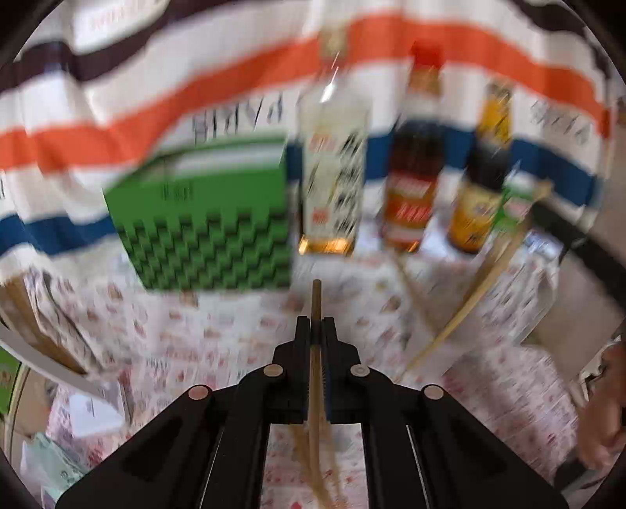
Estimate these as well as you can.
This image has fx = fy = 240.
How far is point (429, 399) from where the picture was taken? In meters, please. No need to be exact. 0.06
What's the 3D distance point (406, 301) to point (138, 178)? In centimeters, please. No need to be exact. 36
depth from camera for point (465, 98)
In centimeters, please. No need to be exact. 19
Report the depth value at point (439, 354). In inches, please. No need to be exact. 10
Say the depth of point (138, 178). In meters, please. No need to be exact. 0.20
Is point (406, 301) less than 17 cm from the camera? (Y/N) N
